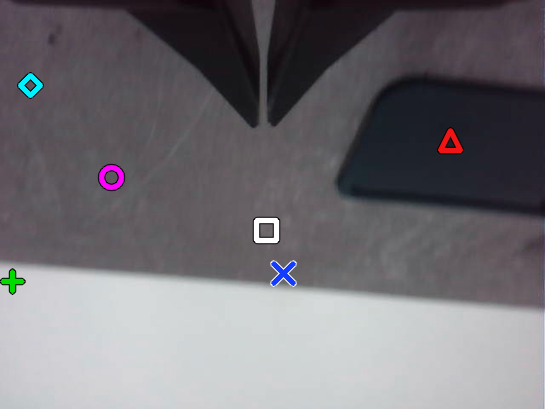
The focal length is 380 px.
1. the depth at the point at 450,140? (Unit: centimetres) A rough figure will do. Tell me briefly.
Estimated at 32 cm.
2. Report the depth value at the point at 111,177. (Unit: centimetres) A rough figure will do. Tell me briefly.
Depth: 41 cm.
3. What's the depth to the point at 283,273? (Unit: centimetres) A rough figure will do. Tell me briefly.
About 65 cm from the camera.
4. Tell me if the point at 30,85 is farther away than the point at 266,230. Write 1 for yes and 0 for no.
0
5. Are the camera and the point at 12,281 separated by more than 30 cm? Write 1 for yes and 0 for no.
1
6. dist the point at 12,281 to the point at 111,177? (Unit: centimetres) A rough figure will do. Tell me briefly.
About 43 cm.
